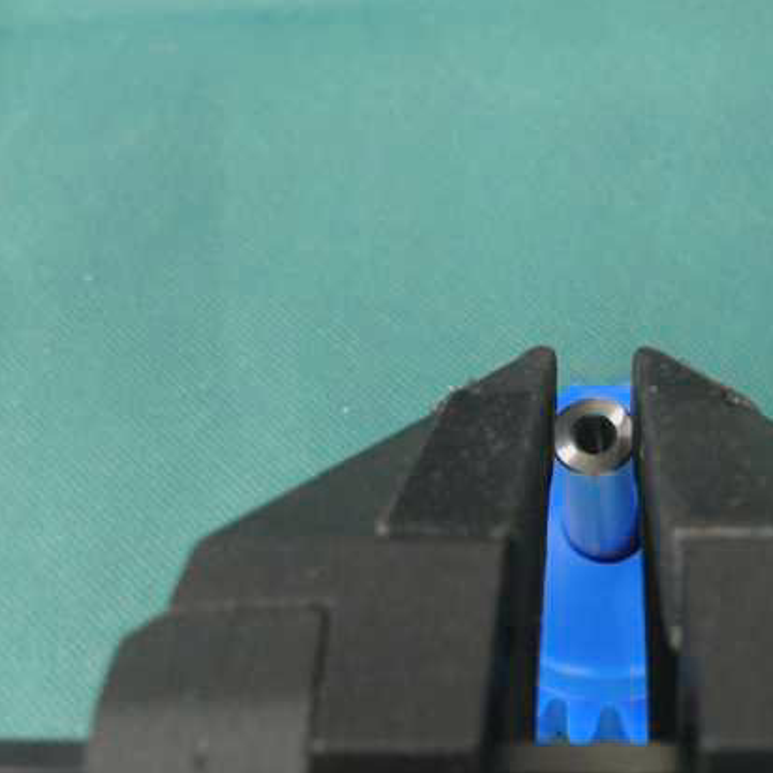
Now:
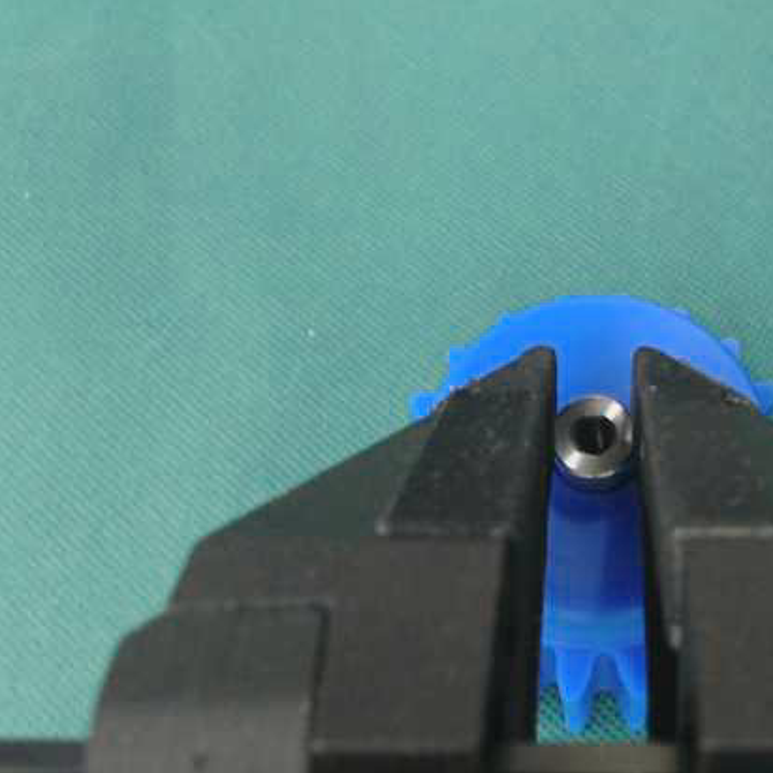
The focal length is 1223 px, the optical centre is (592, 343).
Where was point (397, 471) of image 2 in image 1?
on the gripper
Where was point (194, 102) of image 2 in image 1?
[242, 195]
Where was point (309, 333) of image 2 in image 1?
[344, 410]
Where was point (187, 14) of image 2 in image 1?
[235, 113]
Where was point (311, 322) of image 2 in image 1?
[346, 400]
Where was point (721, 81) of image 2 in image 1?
[720, 184]
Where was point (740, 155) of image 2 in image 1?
[736, 252]
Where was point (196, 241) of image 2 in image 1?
[242, 323]
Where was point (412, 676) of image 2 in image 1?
on the gripper
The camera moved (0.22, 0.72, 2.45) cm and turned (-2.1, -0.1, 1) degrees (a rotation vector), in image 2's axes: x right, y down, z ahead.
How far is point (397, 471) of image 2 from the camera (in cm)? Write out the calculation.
Match in image 1: it moves with the camera, so can't triangulate
Depth ≈ 10.8 cm
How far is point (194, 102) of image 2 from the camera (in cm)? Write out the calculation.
Match in image 1: (242, 195)
Lens distortion: small
Corrected for the turn = (242, 195) rotated by (2.1, 0.1, -1) degrees = (240, 156)
Disparity in y = 156 - 102 = 54 px
Pixels from centre = 156 - 343 = -187 px
Depth = (focal length × move down - pixels from centre × move ahead) / disparity = (1223 × 0.72 - (-187) × 2.45) / 54 = (880.56 - (-458.15)) / 54 = 1338.71 / 54 = 24.8 cm
